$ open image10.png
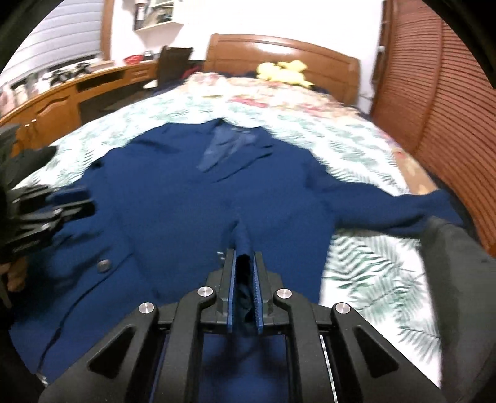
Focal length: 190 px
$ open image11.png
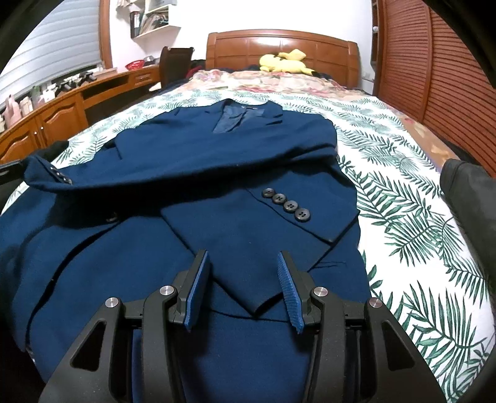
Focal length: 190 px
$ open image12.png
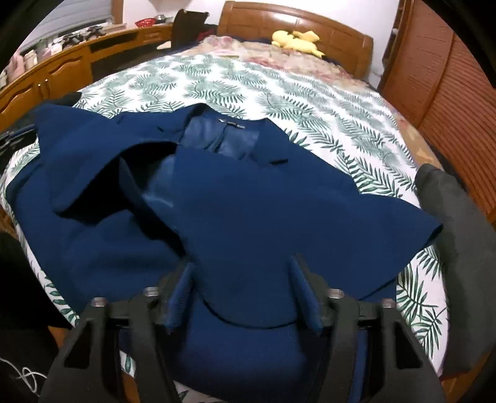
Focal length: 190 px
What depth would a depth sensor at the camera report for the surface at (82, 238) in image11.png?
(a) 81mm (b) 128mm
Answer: b
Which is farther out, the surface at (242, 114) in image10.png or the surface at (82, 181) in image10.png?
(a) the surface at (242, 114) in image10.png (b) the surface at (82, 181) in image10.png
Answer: a
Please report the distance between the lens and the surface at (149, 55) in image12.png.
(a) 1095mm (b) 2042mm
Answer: a
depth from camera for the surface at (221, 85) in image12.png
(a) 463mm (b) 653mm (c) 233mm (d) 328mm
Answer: a
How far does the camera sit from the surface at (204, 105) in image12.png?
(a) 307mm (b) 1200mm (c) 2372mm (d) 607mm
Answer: a
